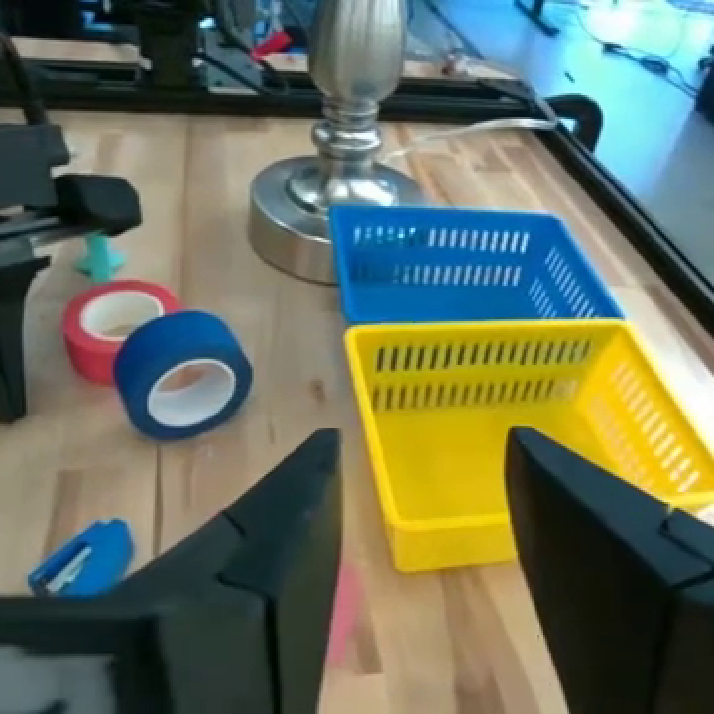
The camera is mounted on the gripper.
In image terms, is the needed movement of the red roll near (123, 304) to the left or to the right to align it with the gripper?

Right

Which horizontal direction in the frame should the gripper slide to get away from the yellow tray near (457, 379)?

Left

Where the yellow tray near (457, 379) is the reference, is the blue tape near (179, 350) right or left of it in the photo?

Left

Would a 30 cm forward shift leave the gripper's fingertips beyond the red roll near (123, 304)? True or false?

True

